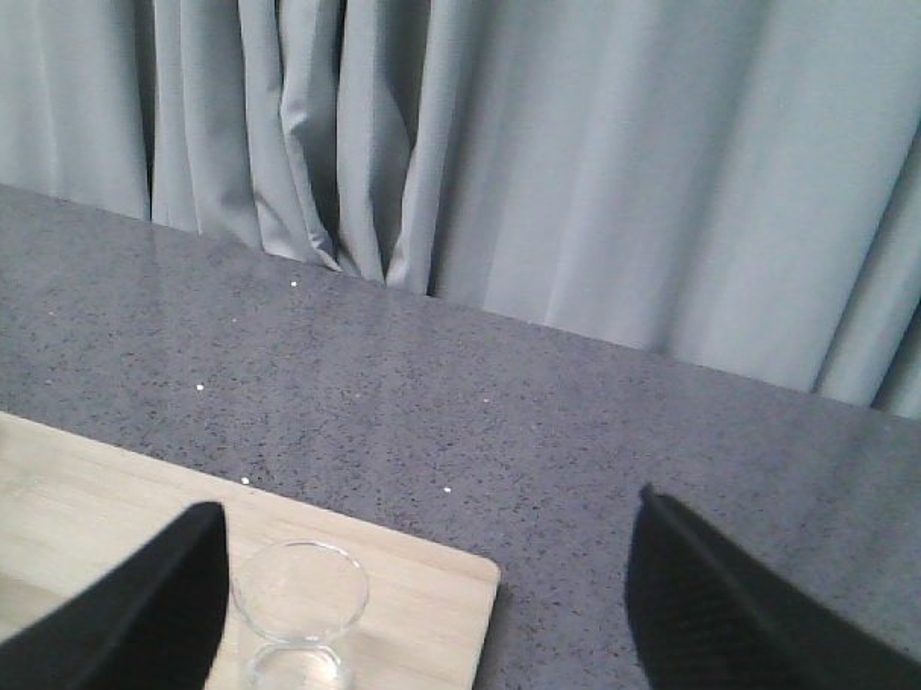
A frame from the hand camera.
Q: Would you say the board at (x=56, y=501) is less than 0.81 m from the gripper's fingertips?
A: yes
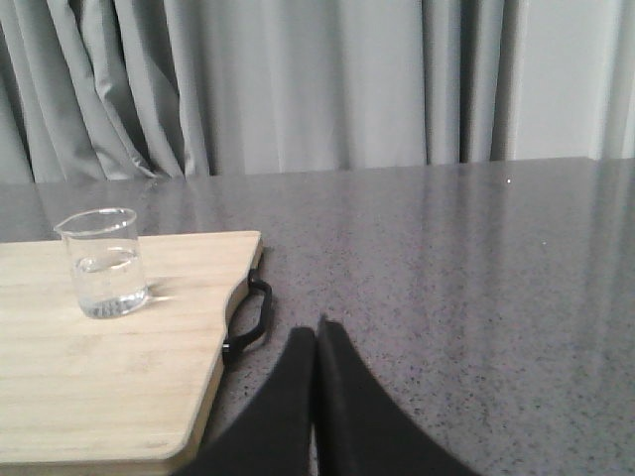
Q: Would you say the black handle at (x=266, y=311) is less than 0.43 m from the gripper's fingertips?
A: yes
